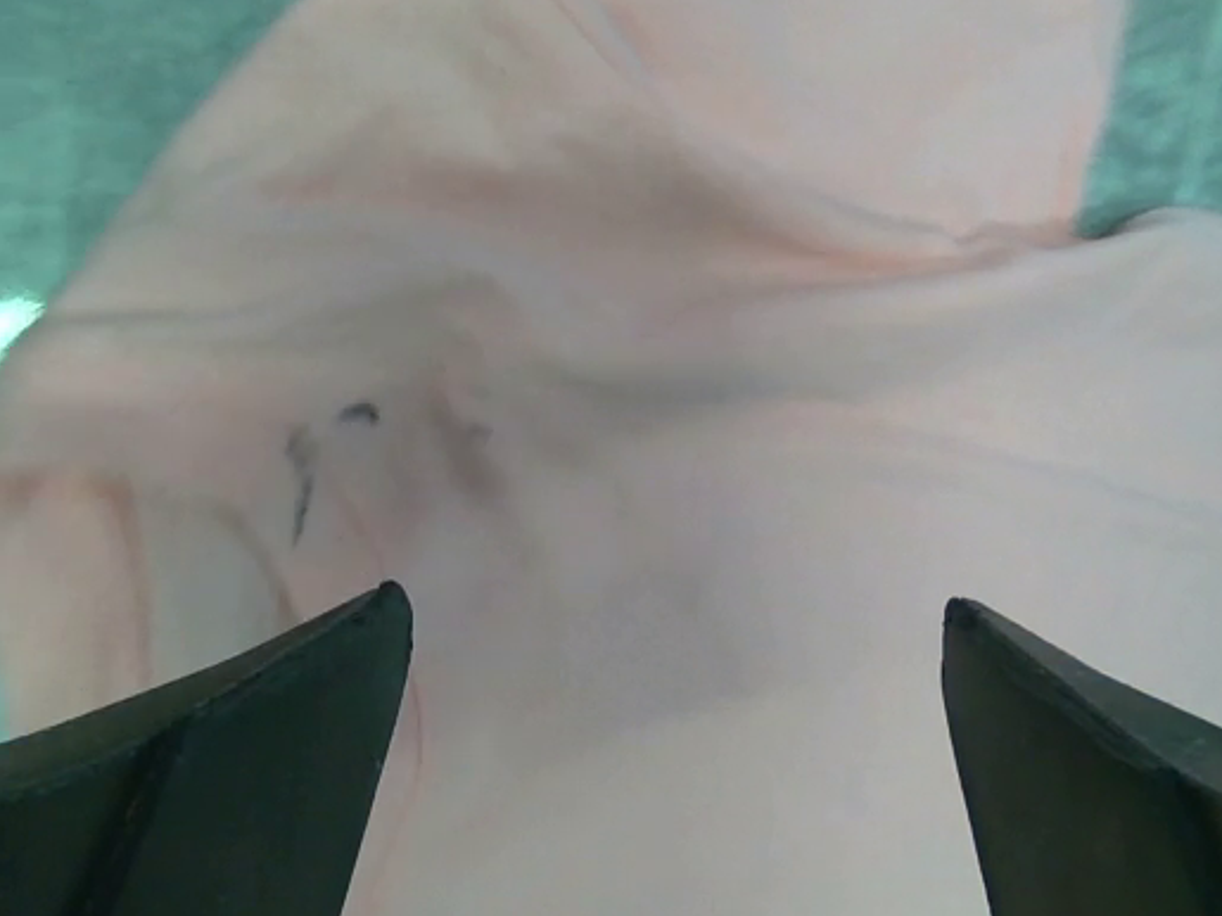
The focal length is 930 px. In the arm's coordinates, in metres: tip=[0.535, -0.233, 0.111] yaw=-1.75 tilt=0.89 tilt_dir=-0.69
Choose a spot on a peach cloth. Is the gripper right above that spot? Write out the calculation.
Peach cloth: at (667, 226)
Spot straight below the gripper: (496, 530)
Gap right in the picture ≈ 0.045 m
Gap up in the picture ≈ 0.075 m
Picture right, in the arm's axes = (cos(yaw), sin(yaw)) = (cos(-1.75), sin(-1.75)) = (-0.178, -0.984)
Picture up, in the arm's axes = (-sin(yaw), cos(yaw)) = (0.984, -0.178)
Move = gap right × picture right + gap up × picture up = 0.045 × (-0.178, -0.984) + 0.075 × (0.984, -0.178) = (0.066, -0.058) m
Goal = tip + move = (0.535, -0.233) + (0.066, -0.058) = (0.601, -0.291) m
Length of the move = √(0.066² + (-0.058)²) = 0.088 m
Lined up (within 0.02 m)? 0.088 ≥ 0.02, so no
